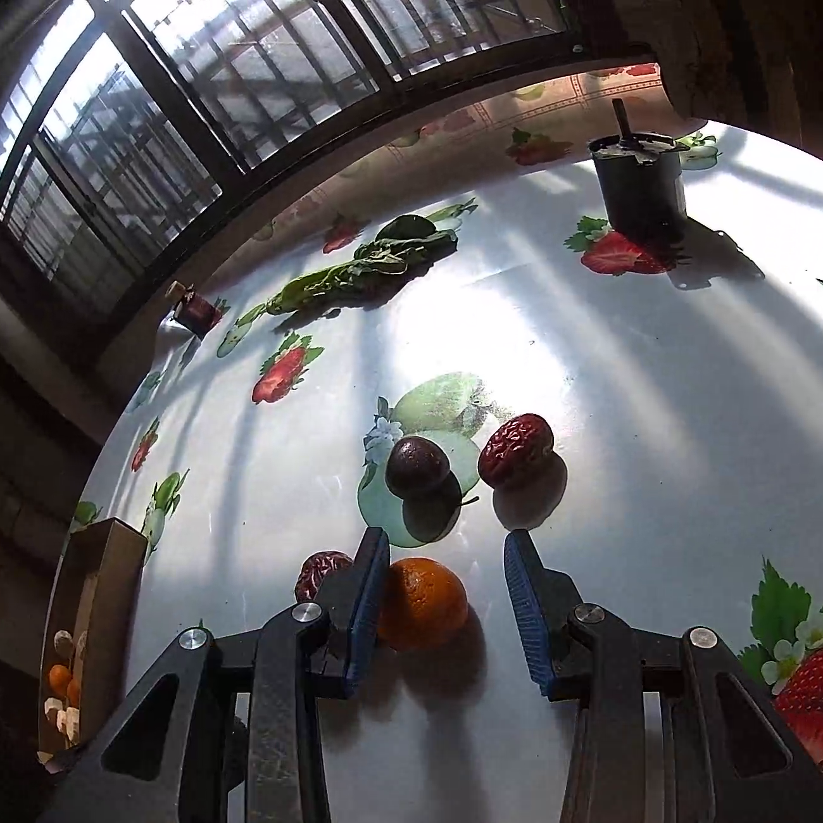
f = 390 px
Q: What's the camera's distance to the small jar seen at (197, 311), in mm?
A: That's 510 millimeters.
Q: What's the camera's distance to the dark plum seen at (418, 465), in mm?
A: That's 151 millimeters.
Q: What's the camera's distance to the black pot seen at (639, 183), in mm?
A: That's 172 millimeters.
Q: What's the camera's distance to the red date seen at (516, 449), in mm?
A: That's 136 millimeters.
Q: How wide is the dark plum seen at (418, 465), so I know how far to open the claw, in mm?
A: I'd estimate 27 millimeters.
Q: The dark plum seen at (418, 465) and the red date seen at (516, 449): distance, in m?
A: ~0.039 meters
